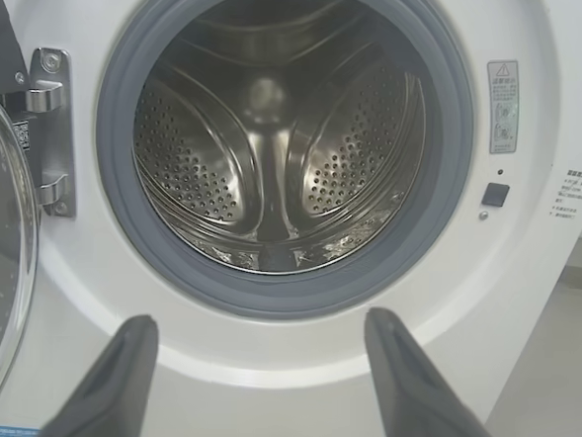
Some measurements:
the surface at 454,174 depth value: 440 millimeters
camera depth of the surface at 247,426: 526 millimeters
depth to the surface at 49,273: 416 millimeters
the surface at 68,97 camera distance: 366 millimeters
camera depth of the surface at 205,16: 364 millimeters
the surface at 182,2 depth: 350 millimeters
